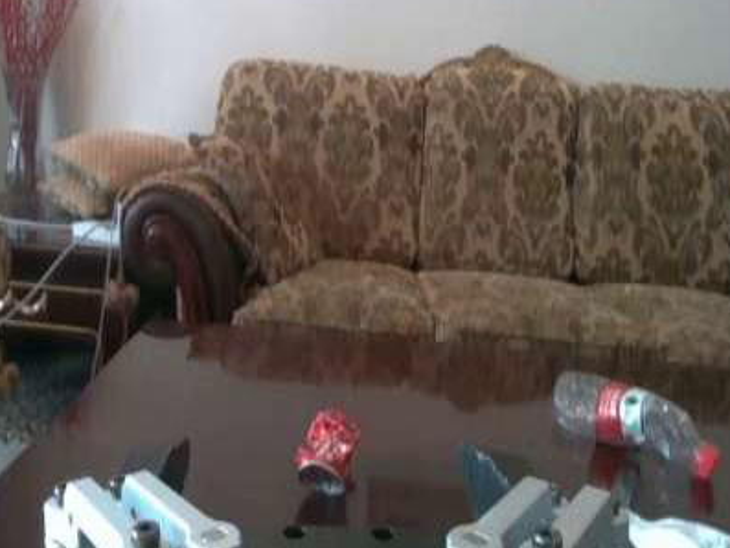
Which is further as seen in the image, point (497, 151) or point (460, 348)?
point (497, 151)

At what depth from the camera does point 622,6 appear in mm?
2431

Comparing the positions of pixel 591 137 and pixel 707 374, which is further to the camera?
pixel 591 137

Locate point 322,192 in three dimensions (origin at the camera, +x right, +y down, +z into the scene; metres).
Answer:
(-0.155, -0.221, 2.133)

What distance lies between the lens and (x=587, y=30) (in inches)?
96.09

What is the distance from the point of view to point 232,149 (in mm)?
1754

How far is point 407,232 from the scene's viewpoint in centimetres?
215.0

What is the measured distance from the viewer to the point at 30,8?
229.5 centimetres

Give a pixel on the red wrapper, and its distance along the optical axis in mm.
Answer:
[330, 444], 666 mm

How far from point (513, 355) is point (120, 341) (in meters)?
1.130

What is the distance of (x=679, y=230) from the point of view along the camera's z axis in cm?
214.8

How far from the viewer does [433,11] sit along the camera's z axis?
242.1cm

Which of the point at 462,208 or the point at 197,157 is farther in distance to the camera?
the point at 462,208

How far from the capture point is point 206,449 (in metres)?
0.676

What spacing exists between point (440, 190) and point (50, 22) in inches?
64.47

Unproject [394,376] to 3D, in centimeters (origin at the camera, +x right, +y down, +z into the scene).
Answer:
(4.5, 12.1, 97.0)

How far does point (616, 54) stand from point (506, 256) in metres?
0.838

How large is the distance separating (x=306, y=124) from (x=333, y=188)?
0.204m

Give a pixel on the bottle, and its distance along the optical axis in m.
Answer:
[627,416], 0.823 m
